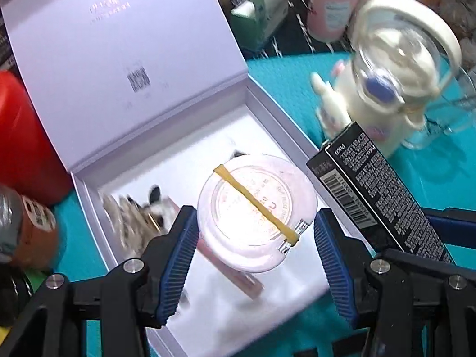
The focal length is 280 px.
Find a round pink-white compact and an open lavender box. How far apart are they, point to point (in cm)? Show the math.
Round pink-white compact: at (257, 212), depth ~ 11.6 cm
Open lavender box: at (282, 128), depth ~ 29.4 cm
Offset across the image ~ 5.2 cm
Depth offset = 29.4 - 11.6 = 17.8 cm
Straight-line distance = sqrt(offset across the image**2 + depth offset**2) = sqrt(5.2**2 + 17.8**2) = 18.5 cm
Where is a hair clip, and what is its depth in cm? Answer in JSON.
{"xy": [129, 219], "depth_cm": 22.7}
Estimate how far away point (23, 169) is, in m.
0.203
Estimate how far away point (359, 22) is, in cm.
20.5
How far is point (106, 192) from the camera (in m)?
0.280
